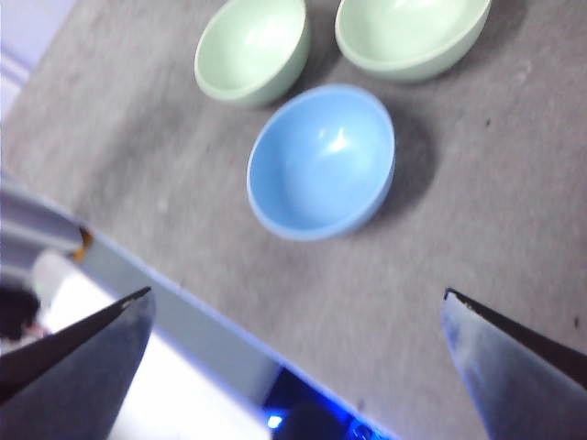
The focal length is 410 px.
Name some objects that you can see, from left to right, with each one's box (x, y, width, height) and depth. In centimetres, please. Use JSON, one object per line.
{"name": "light green bowl", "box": [194, 0, 116, 105], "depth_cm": 49.0}
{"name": "blue bowl", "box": [247, 85, 147, 155], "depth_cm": 40.5}
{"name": "light green bowl", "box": [336, 0, 156, 82], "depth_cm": 41.4}

